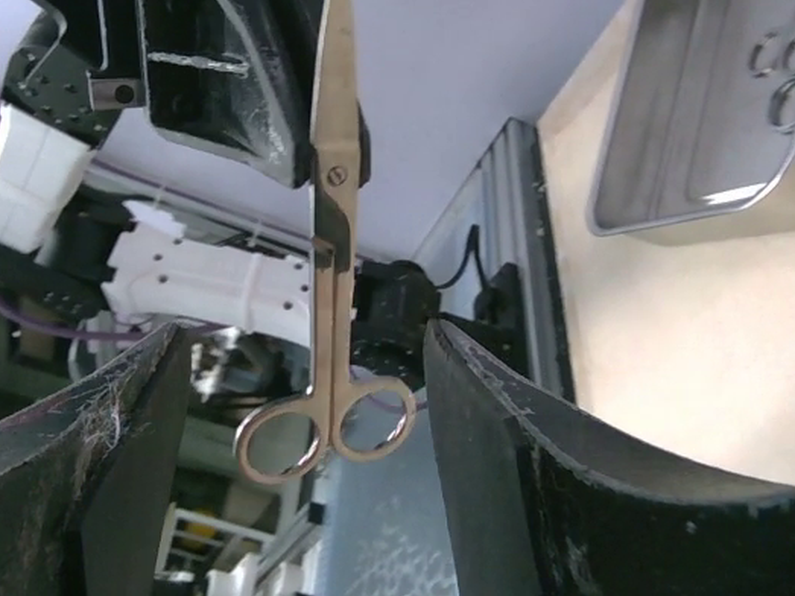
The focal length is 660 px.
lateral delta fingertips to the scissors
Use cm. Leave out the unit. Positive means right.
0.7
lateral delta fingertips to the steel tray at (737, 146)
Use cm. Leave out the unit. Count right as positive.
24.3
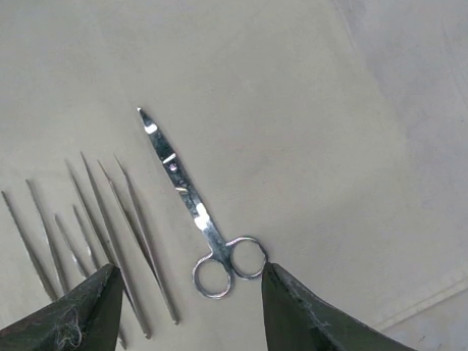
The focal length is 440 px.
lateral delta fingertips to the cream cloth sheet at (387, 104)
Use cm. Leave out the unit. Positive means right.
12.3
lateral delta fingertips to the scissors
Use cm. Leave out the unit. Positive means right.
1.7
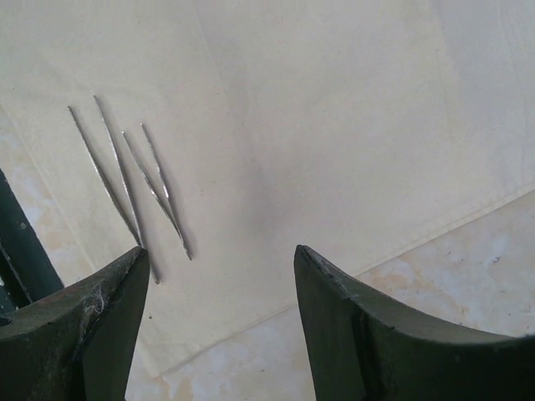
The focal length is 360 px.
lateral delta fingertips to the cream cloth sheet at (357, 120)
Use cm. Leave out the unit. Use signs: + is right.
9.4
